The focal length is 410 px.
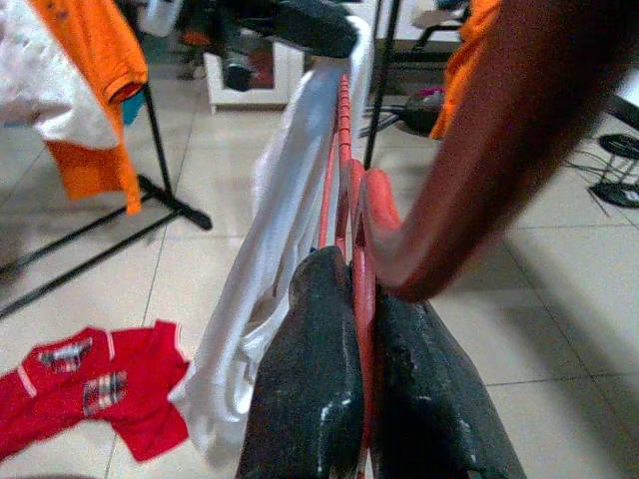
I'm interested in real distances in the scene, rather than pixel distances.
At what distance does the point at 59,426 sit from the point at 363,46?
0.926 meters

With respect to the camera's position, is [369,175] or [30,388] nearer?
[369,175]

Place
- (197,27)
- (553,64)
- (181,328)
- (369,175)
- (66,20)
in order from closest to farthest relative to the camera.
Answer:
1. (553,64)
2. (369,175)
3. (197,27)
4. (66,20)
5. (181,328)

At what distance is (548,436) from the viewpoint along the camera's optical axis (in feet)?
2.690

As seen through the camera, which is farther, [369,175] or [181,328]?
[181,328]

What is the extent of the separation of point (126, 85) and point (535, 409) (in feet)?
3.637

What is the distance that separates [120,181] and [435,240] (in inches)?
43.45

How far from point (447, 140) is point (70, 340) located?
110.4 centimetres

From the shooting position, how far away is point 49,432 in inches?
31.58

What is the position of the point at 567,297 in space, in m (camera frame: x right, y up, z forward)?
(0.647, -0.162, 1.045)

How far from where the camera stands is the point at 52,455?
0.781 m

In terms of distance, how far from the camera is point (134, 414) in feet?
2.667

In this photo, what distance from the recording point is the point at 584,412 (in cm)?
84.9

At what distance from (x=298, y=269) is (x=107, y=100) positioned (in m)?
0.964

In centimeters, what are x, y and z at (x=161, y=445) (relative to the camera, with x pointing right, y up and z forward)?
(-30.4, -40.8, 78.5)

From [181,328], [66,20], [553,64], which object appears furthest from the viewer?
[181,328]

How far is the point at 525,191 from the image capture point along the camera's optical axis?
0.051 metres

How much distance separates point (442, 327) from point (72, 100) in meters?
0.951

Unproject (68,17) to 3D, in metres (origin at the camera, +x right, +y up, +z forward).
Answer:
(-0.481, 0.421, 0.782)

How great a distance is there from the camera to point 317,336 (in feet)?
0.203

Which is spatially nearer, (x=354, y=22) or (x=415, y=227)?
(x=415, y=227)

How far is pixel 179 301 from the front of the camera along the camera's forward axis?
3.380 ft

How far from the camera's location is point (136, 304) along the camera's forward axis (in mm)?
1024
